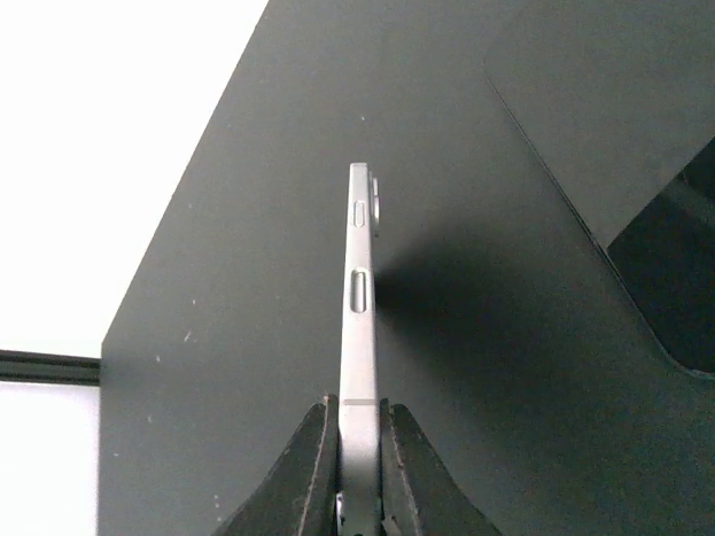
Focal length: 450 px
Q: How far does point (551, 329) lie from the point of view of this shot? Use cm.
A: Approximately 14.8 cm.
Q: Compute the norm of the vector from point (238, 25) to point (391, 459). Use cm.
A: Looks like 47.0 cm.
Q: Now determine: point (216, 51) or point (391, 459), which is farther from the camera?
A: Point (216, 51) is the farther one.
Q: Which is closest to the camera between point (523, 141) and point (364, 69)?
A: That's point (523, 141).
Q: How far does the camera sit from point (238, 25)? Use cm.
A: The camera is 43.7 cm from point (238, 25).
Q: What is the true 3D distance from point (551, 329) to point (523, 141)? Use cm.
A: Around 7.3 cm.
